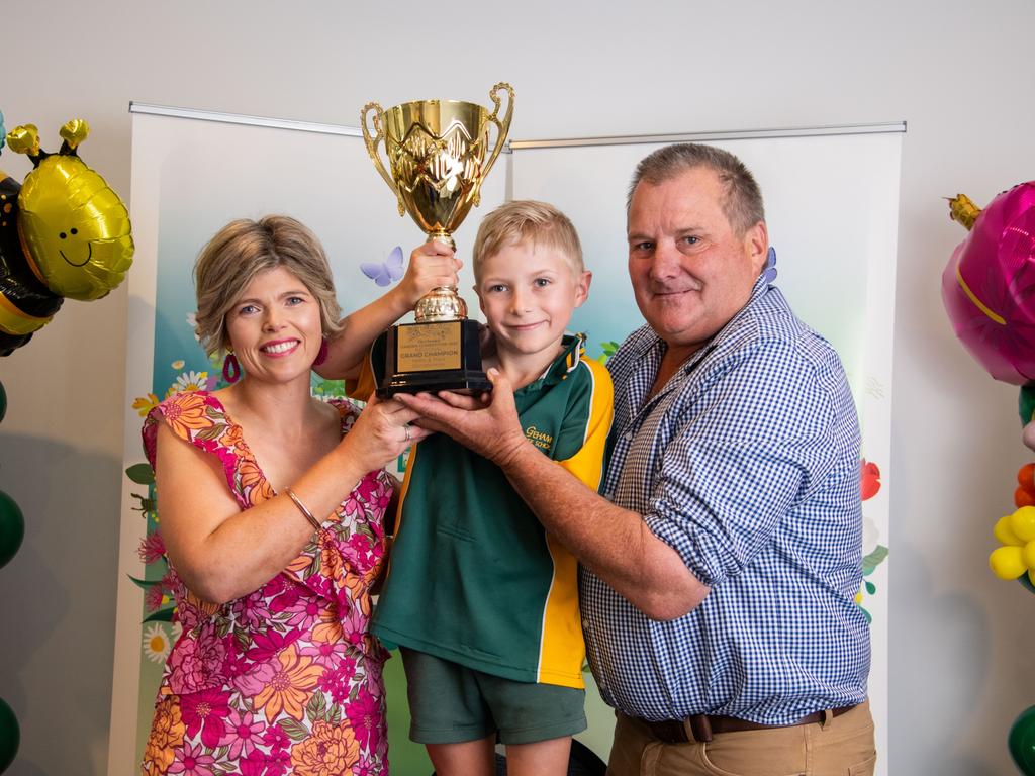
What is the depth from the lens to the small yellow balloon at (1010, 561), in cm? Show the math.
Edges: (989, 563), (1025, 563)
True size across the line of sight ≈ 9.7 cm
Size in the image = 1025 − 989 = 36 px
Focal length ≈ 990 px
Depth = focal length × true size ÷ size in the image = 990 × 9.7 ÷ 36 = 266.8 cm
